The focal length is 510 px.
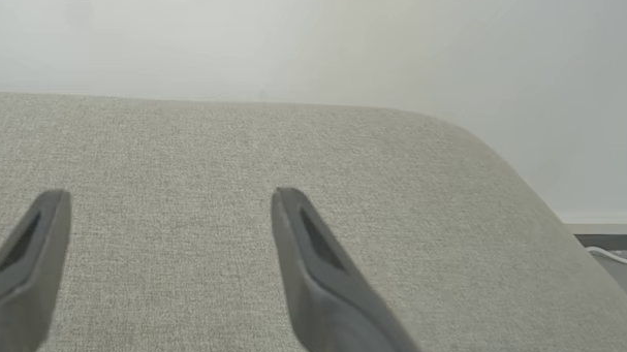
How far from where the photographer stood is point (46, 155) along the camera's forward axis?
0.285 metres

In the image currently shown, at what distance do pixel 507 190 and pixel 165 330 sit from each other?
0.271 metres

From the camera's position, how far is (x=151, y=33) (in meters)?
0.498

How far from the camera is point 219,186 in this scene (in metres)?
0.302

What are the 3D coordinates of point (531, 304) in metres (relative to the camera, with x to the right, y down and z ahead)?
(0.109, 0.066, 0.300)

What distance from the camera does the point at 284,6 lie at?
1.709ft

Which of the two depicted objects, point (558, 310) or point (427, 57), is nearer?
point (558, 310)

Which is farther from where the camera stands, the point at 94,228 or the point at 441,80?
the point at 441,80

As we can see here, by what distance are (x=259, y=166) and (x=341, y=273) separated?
0.246 meters

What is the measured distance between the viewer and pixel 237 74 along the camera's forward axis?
1.821ft

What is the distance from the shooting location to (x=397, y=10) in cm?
55.9

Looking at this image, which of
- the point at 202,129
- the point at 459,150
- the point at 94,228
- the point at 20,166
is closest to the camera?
the point at 94,228

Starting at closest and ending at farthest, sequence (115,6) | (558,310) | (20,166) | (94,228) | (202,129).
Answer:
(94,228), (20,166), (558,310), (202,129), (115,6)

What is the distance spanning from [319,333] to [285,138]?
29.2 centimetres

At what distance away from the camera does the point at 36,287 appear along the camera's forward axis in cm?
7.7

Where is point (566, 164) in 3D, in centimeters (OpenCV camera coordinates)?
(32.9, -1.7, 77.3)

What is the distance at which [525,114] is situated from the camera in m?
0.696

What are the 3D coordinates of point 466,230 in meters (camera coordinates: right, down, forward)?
(0.088, 0.032, 0.336)

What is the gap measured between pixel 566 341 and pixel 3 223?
0.288 meters

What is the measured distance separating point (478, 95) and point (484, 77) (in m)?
0.024

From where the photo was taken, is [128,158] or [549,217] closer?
[128,158]

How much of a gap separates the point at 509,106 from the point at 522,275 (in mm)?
409

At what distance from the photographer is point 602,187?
82.1cm
